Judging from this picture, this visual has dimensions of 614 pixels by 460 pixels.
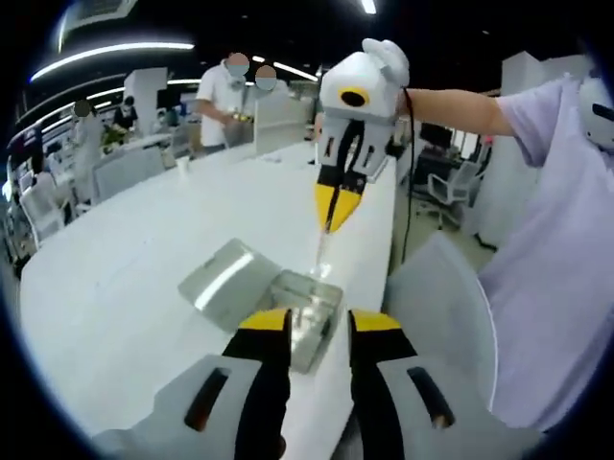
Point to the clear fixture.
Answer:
(307, 316)

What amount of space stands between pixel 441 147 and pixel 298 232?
11.410ft

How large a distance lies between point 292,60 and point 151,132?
3.857 meters

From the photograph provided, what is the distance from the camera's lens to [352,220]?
637mm

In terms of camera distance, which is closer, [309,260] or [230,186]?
[309,260]

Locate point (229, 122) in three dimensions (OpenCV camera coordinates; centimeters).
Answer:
(-65.3, -77.2, 132.3)

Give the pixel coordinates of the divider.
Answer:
(318, 250)

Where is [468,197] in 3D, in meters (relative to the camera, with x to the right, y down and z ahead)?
(1.942, -0.324, 2.044)

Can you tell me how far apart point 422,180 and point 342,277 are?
2867mm

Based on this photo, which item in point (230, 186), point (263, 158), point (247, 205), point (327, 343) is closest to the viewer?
point (327, 343)

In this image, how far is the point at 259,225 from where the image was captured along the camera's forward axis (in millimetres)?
565

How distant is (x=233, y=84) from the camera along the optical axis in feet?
4.239

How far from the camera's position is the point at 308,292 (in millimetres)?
329

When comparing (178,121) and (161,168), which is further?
(178,121)

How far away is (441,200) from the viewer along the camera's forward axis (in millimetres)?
2099

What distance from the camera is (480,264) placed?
1637 mm

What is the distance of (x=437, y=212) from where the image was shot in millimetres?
2535

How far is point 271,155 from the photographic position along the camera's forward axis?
123.5 centimetres

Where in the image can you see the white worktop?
(134, 287)

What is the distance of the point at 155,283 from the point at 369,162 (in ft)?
1.531
